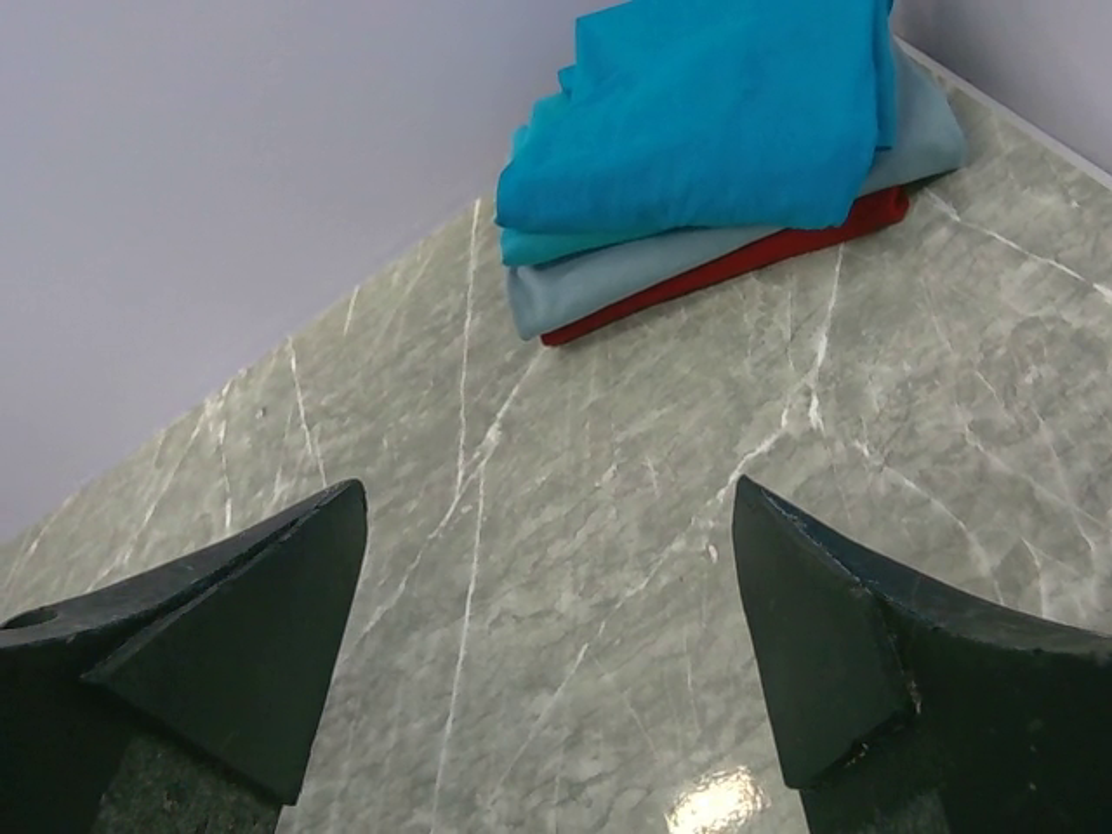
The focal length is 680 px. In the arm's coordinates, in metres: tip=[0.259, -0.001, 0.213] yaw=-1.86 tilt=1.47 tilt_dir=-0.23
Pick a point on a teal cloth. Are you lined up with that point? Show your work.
Teal cloth: pixel (713, 112)
Where the gripper would land if lowered straight down: (804, 680)
Gap right in the image ~ 0.026 m (as if seen from straight overhead; perspective puts the point's pixel left of the landing spot)
Gap up in the image ~ 0.268 m
Image right, in the arm's axes = (cos(yaw), sin(yaw)) = (cos(-1.86), sin(-1.86)) = (-0.285, -0.958)
Image up, in the arm's axes = (-sin(yaw), cos(yaw)) = (0.958, -0.285)
Move = gap right * image right + gap up * image up = 0.026 * (-0.285, -0.958) + 0.268 * (0.958, -0.285) = (0.249, -0.101) m
New position = tip + move = (0.259, -0.001) + (0.249, -0.101) = (0.508, -0.102) m
Length of the move = sqrt(0.249**2 + (-0.101)**2) = 0.269 m
Lined up (within 0.02 m)? 0.269 >= 0.02, so no
